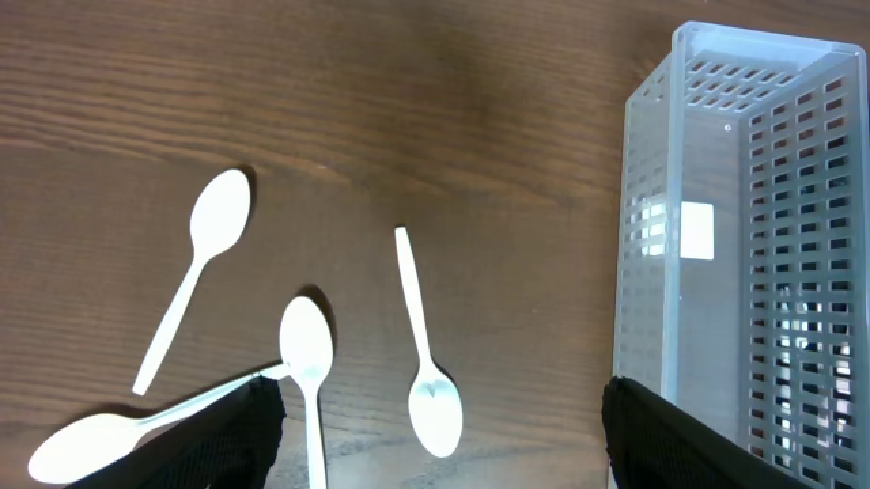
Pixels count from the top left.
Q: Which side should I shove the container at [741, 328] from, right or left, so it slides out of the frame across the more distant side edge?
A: right
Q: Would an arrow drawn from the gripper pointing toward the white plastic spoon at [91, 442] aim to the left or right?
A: left
